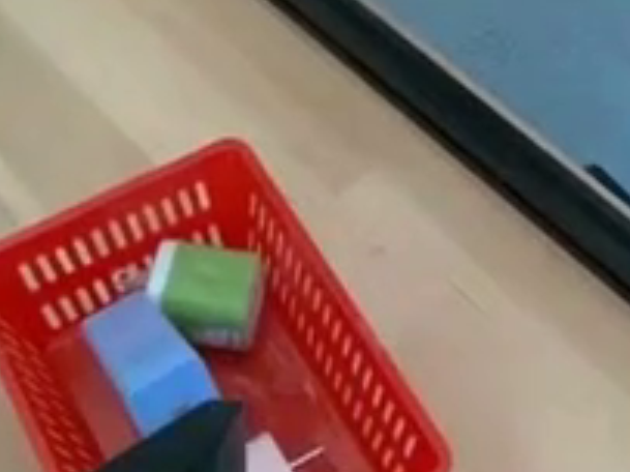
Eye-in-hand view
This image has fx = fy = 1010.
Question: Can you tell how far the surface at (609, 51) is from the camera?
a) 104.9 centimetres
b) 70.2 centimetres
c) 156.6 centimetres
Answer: c)

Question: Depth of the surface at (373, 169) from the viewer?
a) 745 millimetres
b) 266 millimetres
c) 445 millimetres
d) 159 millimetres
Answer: c)

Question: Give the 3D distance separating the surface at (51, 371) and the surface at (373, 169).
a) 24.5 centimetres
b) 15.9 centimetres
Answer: b)

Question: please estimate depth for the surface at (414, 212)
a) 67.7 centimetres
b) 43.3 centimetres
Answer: b)

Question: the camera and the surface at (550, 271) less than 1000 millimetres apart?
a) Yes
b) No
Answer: a)

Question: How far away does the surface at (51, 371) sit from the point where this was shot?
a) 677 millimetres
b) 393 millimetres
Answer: b)

